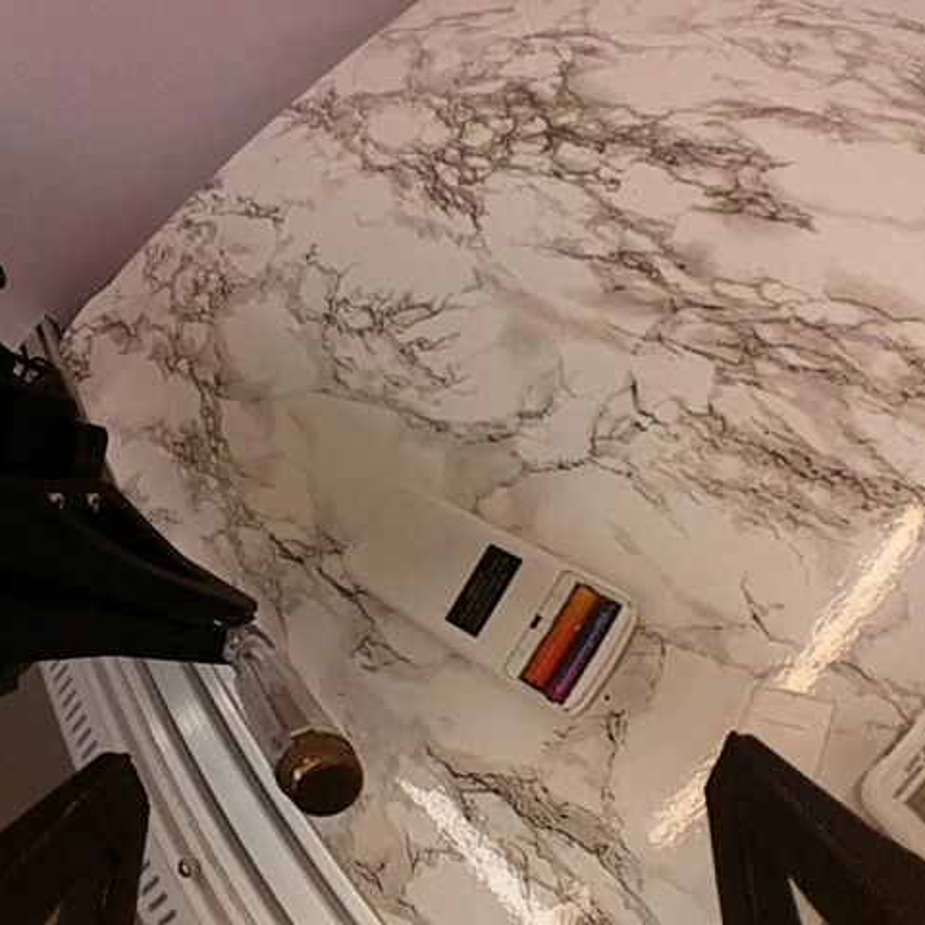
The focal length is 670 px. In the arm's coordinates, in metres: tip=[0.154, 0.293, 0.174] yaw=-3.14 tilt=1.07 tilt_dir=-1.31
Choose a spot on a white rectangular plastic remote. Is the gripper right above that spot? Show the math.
White rectangular plastic remote: at (478, 586)
Spot straight below the gripper: (609, 802)
Gap right in the picture ≈ -0.043 m
Gap up in the picture ≈ 0.091 m
Picture right, in the arm's axes = (cos(yaw), sin(yaw)) = (cos(-3.14), sin(-3.14)) = (-1.000, -0.002)
Picture up, in the arm's axes = (-sin(yaw), cos(yaw)) = (0.002, -1.000)
Move = gap right × picture right + gap up × picture up = -0.043 × (-1.000, -0.002) + 0.091 × (0.002, -1.000) = (0.043, -0.091) m
Goal = tip + move = (0.154, 0.293) + (0.043, -0.091) = (0.197, 0.202) m
Distance to move = √(0.043² + (-0.091)²) = 0.101 m
Lined up (within 0.02 m)? 0.101 ≥ 0.02, so no
